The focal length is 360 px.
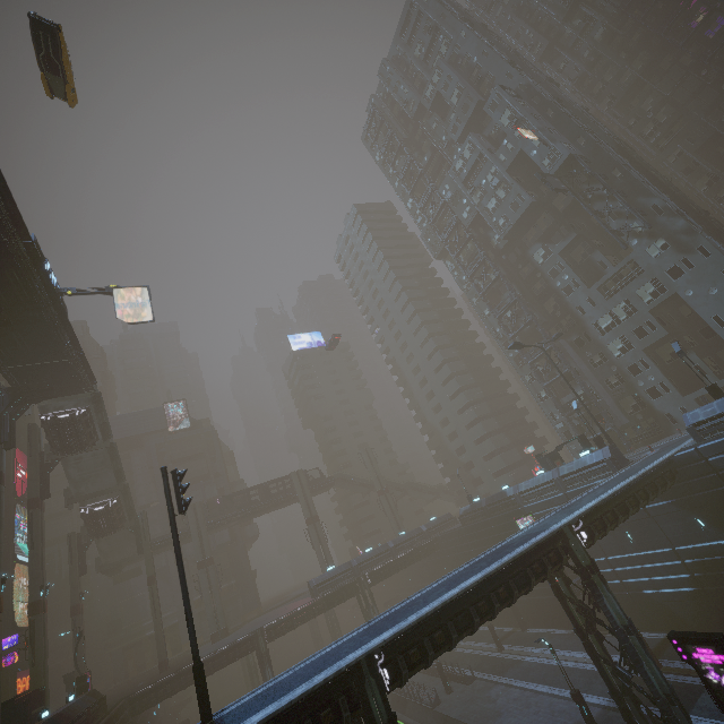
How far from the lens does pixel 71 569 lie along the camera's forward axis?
1665 inches

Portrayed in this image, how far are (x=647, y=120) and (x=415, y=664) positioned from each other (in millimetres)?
76557

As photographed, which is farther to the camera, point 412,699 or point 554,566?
point 412,699

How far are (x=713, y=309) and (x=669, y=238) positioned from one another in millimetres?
8051

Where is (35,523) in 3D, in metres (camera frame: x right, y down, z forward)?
(-30.43, 15.03, 33.75)

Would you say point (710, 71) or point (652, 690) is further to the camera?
point (710, 71)

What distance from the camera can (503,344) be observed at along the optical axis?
5534 centimetres

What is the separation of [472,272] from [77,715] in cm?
5990

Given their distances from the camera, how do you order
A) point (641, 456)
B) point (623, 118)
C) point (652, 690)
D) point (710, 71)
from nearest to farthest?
point (652, 690), point (641, 456), point (710, 71), point (623, 118)

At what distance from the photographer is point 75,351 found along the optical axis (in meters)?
31.5

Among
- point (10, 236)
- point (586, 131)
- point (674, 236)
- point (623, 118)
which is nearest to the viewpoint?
point (10, 236)

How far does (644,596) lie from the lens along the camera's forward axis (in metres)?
30.0

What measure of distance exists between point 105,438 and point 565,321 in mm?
56797

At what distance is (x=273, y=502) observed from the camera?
60875 mm

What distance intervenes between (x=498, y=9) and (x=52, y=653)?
143m

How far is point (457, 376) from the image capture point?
222ft

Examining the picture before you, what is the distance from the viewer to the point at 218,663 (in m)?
38.4

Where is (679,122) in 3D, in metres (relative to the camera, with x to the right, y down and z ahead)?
(46.10, -34.76, 52.59)

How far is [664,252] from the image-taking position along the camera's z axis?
3662 centimetres

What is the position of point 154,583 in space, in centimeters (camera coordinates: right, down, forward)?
(-2545, 2711, 4438)

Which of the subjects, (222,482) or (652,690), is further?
(222,482)

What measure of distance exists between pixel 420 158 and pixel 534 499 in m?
57.3

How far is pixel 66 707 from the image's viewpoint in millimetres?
23797
